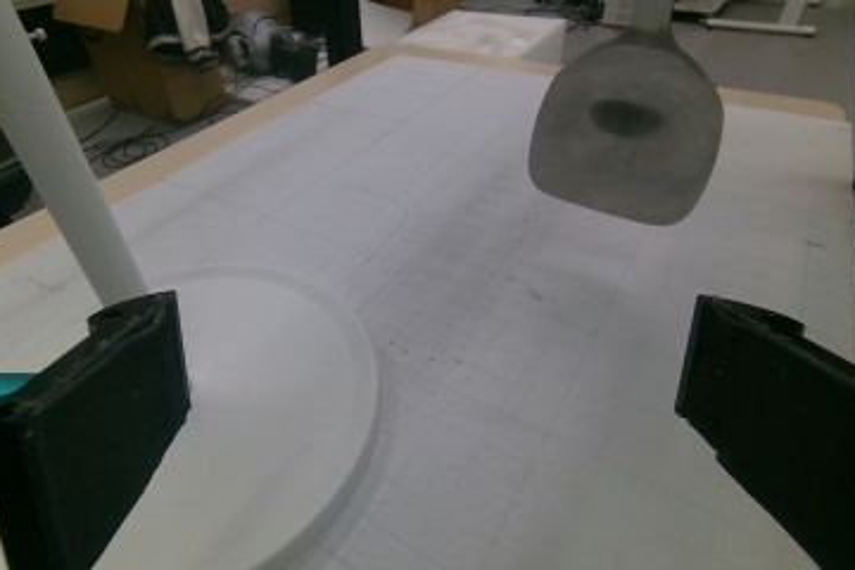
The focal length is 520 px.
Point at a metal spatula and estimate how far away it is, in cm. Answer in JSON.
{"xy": [630, 117], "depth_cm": 25.0}
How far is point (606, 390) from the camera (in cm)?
26.0
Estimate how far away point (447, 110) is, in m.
0.546
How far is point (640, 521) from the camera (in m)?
0.209
